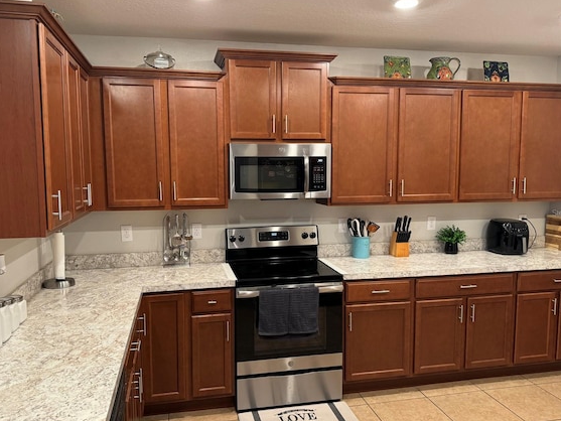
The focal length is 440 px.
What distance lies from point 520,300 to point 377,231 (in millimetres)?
1146

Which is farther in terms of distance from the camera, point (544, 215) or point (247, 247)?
point (544, 215)

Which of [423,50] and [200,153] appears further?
[423,50]

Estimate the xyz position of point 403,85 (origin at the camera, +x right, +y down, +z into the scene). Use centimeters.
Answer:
(91, -93, 333)

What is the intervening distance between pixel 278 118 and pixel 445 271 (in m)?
1.60

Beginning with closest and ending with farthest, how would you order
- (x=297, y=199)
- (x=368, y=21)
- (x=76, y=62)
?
(x=76, y=62)
(x=368, y=21)
(x=297, y=199)

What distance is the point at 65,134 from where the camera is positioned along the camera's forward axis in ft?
7.10

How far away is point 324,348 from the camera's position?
299cm

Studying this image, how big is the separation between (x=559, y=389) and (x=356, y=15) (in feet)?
9.83

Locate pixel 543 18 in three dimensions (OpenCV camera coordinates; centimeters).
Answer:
(170, -124, 293)

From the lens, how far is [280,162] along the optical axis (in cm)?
311

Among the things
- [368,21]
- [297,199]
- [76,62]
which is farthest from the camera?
[297,199]

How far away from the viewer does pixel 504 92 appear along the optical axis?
3525 mm

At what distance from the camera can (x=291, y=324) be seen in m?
2.88

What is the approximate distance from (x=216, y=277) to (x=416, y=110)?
1.93 metres

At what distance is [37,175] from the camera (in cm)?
178

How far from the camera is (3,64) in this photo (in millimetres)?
1710

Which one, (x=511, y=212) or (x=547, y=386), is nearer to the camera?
(x=547, y=386)

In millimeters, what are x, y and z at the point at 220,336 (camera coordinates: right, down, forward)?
(-393, 820, 2865)

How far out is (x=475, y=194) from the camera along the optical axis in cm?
355

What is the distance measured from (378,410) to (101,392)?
2129 mm

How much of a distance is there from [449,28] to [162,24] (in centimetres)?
195

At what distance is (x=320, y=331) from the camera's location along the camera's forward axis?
2.97 m
